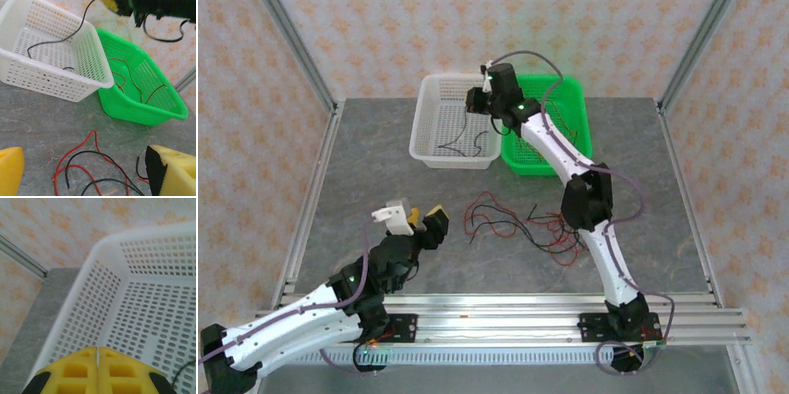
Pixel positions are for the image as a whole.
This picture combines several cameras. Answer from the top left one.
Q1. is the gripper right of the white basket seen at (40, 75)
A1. yes

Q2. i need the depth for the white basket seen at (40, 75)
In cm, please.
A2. 33.3 cm

